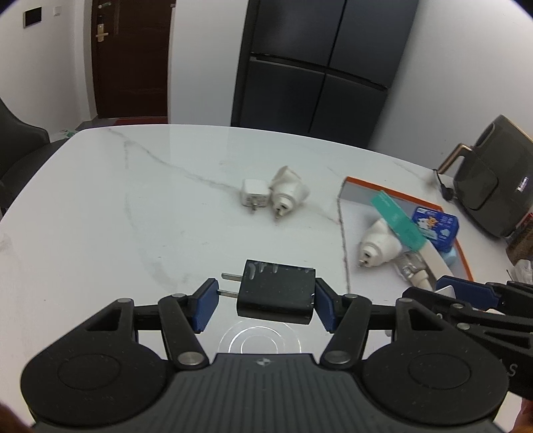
Question: Suppose scene points in front of the lens get negative z values. Which object's z is the maximum of the two, the black charger or the rounded white adapter?
Answer: the black charger

Question: In the OpenGL convention, where the camera looks down the negative z axis, which object has the more negative z value, the copper handle or the black charger?
Answer: the copper handle

Question: If you pull the copper handle toward the centre of the photo, on which side of it are you, right or left?
Answer: left

Question: Would pushing the rounded white adapter toward the copper handle send it rightward in this image?
Answer: yes

